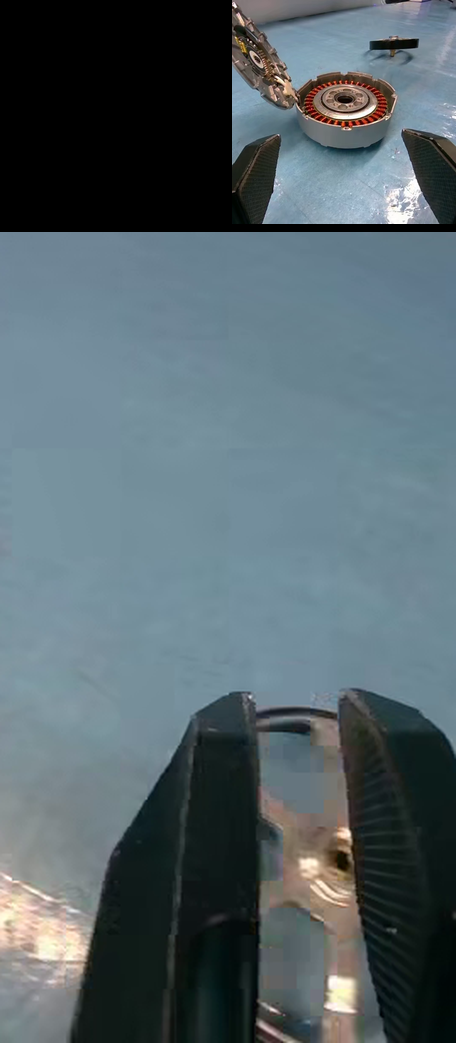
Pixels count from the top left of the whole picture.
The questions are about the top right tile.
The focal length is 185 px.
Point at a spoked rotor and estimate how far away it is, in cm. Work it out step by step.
Position in the image: (394, 43)
Edges: (369, 46), (418, 46)
Size in pixels = 418 − 369 = 49 px
Real size ≈ 7.9 cm
Depth = focal length × real size / size in pixels = 185 × 7.9 / 49 = 29.8 cm
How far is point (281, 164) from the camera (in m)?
0.15
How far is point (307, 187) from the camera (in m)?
0.14
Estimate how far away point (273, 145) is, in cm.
9.5
